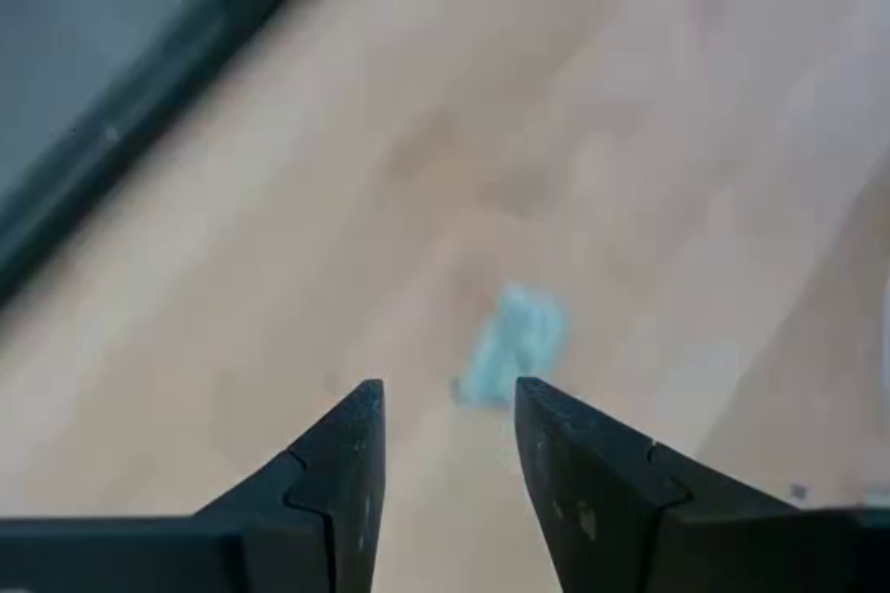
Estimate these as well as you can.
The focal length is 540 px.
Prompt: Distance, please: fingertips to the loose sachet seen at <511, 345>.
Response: I'd put it at 131 mm.

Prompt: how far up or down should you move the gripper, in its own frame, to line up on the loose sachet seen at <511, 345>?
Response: It's 42 mm down in the gripper's frame.

